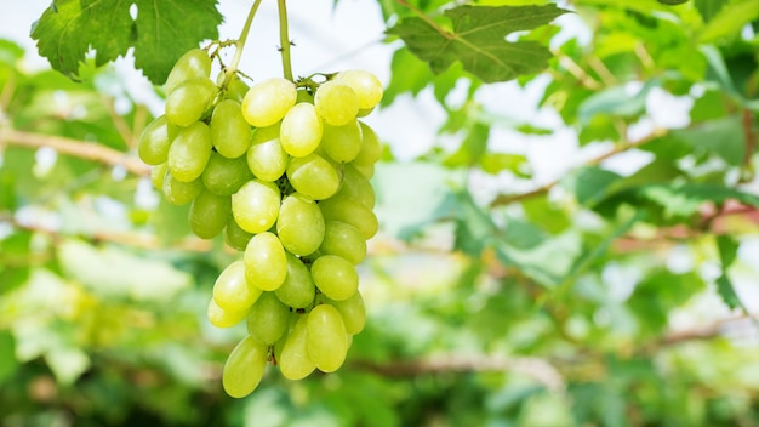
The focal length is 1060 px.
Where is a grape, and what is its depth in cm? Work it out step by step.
Pixel: (326, 337)
Edge pixels: (321, 305), (330, 371)
Apparent size = sqrt((330 - 321)^2 + (371 - 305)^2) = 67 px
True size ≈ 2.9 cm
Distance = focal length * true size / apparent size = 1060 * 2.9 / 67 = 45.9 cm
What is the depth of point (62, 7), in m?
0.50
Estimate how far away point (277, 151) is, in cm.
47.2
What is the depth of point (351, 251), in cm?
47.7
